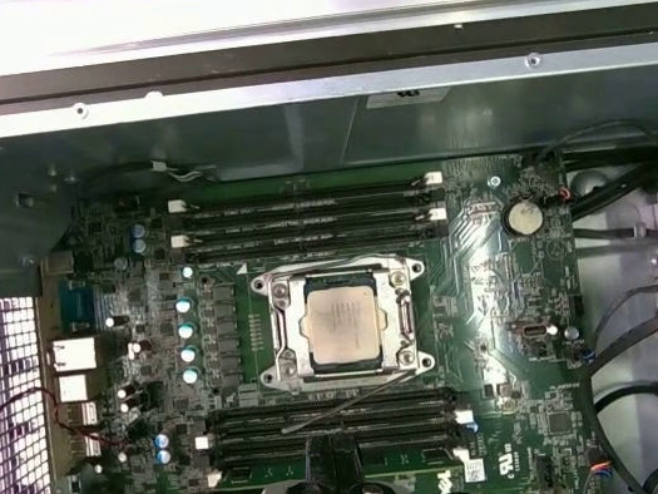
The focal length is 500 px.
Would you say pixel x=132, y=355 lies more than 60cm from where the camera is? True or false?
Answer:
False.
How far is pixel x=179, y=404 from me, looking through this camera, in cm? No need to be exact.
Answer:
29cm.
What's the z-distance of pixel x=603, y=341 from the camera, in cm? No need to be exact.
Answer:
31cm.
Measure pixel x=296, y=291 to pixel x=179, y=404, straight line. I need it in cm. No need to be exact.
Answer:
10cm.
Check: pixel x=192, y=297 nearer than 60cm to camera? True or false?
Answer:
True.
